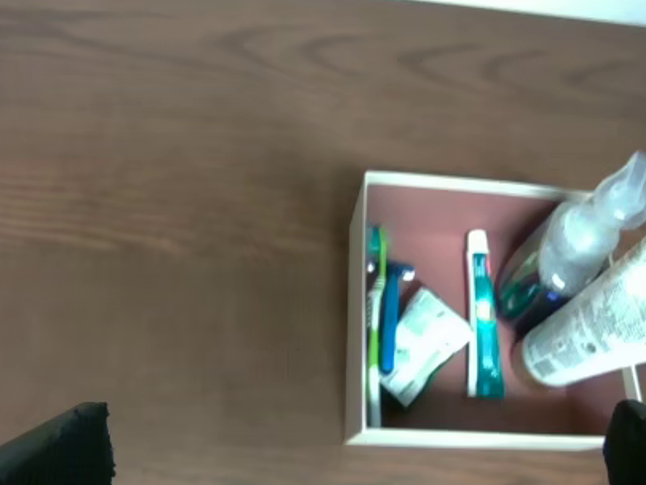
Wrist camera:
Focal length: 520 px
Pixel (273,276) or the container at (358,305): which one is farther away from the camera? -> pixel (273,276)
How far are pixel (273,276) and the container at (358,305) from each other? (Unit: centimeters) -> 9.9cm
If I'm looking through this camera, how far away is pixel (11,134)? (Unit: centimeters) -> 49.6cm
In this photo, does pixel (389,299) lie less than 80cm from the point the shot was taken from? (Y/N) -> Y
